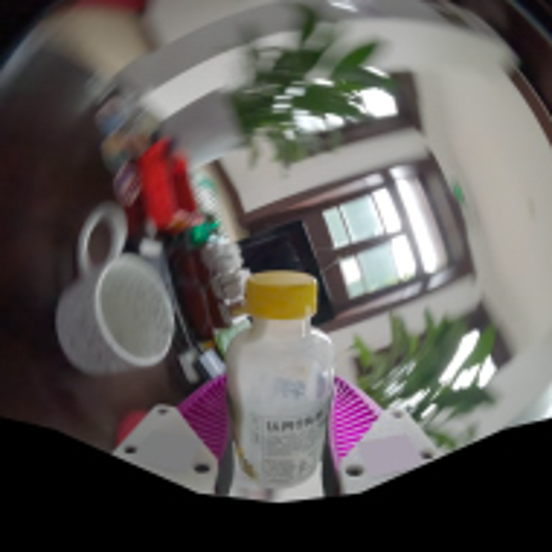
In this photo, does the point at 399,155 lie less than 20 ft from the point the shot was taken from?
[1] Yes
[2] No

1

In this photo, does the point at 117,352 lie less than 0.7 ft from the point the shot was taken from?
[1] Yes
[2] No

1

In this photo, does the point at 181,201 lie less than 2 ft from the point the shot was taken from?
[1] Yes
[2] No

1

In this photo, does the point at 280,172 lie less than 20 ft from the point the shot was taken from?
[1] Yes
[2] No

1

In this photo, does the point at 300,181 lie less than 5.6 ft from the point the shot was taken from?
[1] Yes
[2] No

2

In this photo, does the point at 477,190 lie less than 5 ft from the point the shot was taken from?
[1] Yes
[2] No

2

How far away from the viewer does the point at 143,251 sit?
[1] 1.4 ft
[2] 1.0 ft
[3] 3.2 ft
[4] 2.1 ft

2

